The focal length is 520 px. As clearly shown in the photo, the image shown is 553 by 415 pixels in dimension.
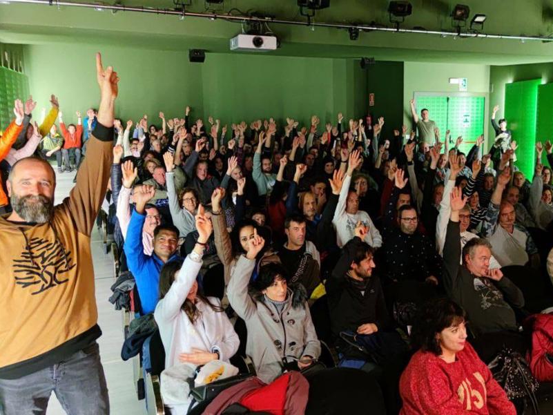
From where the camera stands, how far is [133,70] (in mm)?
11713

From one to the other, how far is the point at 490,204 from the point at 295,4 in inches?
153

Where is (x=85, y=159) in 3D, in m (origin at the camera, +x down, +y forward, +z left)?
(-0.19, 2.07, 0.75)

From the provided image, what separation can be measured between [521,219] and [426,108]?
635cm

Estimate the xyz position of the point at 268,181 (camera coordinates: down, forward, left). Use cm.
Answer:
(-32, 665, 9)

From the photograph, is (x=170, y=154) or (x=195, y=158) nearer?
(x=170, y=154)

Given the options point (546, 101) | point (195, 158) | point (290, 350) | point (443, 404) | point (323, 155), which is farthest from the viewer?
point (546, 101)

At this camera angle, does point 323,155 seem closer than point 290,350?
No

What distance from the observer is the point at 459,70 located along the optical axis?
37.1ft

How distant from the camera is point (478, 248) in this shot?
3.19 metres

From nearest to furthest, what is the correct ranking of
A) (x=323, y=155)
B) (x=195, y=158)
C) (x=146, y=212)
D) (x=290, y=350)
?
(x=290, y=350) → (x=146, y=212) → (x=195, y=158) → (x=323, y=155)

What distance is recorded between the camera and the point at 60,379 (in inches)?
77.2

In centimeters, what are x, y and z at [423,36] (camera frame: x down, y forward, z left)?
(-249, 754, -214)

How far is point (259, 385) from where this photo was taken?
7.10 feet

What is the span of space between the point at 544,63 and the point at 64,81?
9.69 meters

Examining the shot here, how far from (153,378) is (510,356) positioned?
1.80 meters

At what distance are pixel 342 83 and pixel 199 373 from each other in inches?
375

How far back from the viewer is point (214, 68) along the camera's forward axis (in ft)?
39.0

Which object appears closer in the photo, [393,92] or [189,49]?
[189,49]

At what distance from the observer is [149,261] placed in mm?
3233

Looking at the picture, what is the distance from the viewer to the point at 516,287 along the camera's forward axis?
3213 mm

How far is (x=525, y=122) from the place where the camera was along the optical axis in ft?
34.2

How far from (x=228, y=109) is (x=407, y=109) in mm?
4021
